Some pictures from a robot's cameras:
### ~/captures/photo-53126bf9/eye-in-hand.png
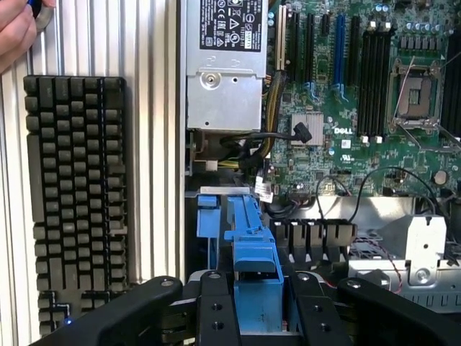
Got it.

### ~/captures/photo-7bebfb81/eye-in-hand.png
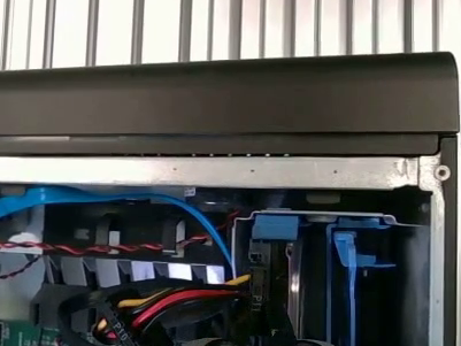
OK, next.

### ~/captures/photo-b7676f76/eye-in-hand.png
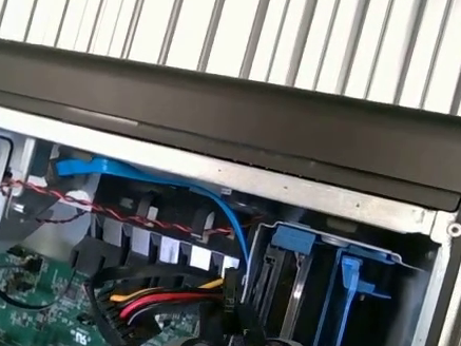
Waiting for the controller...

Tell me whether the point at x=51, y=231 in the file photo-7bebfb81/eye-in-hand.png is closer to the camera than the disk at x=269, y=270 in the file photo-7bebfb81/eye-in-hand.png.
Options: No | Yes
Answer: No
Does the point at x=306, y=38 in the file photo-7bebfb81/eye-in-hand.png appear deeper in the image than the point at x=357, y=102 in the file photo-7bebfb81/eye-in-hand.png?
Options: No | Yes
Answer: Yes
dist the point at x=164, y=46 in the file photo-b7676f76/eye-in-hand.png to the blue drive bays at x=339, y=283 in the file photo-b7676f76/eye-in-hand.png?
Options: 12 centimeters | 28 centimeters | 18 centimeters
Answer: 28 centimeters
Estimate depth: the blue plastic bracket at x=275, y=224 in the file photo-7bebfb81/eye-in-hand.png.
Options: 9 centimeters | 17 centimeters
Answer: 17 centimeters
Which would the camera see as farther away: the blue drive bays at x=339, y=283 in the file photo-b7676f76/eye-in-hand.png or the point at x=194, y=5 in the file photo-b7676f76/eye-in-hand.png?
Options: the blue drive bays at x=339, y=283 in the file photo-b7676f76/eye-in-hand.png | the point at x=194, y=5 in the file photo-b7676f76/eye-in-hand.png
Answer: the point at x=194, y=5 in the file photo-b7676f76/eye-in-hand.png
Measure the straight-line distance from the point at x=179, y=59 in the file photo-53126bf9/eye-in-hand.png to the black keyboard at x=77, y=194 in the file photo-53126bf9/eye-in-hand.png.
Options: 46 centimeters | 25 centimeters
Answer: 25 centimeters
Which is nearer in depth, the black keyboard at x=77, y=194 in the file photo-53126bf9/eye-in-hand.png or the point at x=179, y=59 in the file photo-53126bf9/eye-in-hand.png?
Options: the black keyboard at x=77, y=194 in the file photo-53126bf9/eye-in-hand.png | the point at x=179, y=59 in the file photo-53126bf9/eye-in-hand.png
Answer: the point at x=179, y=59 in the file photo-53126bf9/eye-in-hand.png
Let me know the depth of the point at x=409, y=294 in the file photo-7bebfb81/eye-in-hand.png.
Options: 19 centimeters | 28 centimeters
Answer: 19 centimeters
